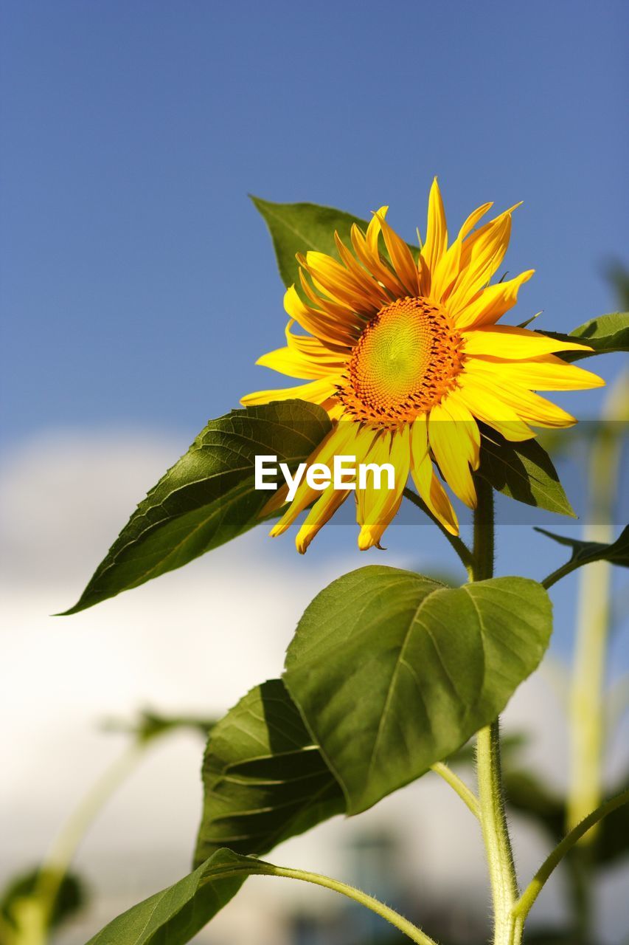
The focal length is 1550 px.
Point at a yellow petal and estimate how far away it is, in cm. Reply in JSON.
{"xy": [538, 373], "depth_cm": 57.0}
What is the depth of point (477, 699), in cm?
48.8
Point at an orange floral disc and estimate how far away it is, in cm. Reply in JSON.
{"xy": [401, 363], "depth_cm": 60.2}
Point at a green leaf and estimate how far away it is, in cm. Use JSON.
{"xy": [207, 495], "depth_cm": 57.3}
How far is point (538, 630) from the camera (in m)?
0.511
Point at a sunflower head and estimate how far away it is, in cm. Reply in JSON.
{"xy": [414, 364], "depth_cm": 59.1}
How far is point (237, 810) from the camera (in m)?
0.659
